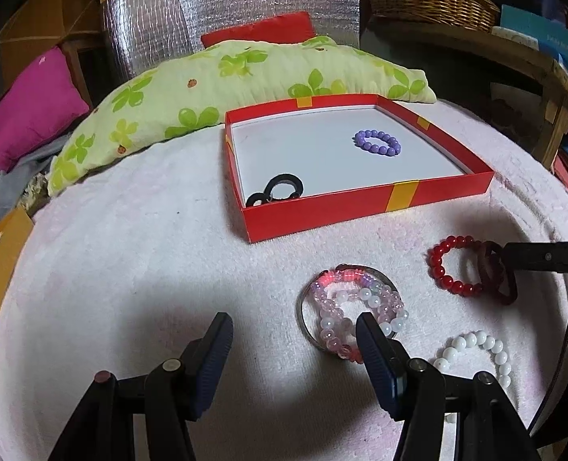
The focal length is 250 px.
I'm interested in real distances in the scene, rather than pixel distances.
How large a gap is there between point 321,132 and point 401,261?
0.702 feet

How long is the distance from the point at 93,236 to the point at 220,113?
28.8cm

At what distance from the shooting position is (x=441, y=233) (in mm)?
174

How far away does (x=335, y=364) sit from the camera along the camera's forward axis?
0.12 metres

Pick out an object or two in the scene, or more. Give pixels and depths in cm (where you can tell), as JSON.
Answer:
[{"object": "black band", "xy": [279, 188]}, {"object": "white bead bracelet", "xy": [474, 353]}, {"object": "pink towel", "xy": [131, 259], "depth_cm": 19.1}, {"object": "purple bracelet", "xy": [376, 143]}, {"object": "red box", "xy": [333, 215], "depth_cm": 18.3}, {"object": "red bead bracelet", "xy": [454, 269]}]

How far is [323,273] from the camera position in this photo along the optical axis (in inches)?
6.22

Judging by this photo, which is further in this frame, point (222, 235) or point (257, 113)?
point (257, 113)

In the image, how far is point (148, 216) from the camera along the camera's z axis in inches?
9.09

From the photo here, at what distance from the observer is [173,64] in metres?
0.40

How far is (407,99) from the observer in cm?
45.4

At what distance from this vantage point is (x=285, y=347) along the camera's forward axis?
0.13m

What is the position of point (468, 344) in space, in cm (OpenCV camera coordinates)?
(11.6, 6.9, 10.9)

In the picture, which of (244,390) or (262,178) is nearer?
(244,390)

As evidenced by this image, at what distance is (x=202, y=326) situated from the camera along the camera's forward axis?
0.14 meters

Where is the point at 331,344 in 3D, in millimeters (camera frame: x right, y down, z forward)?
(27, 63, 125)

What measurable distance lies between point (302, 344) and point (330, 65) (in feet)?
1.56

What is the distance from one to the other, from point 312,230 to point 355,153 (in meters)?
0.13

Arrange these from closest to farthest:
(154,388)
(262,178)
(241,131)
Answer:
(154,388) < (262,178) < (241,131)
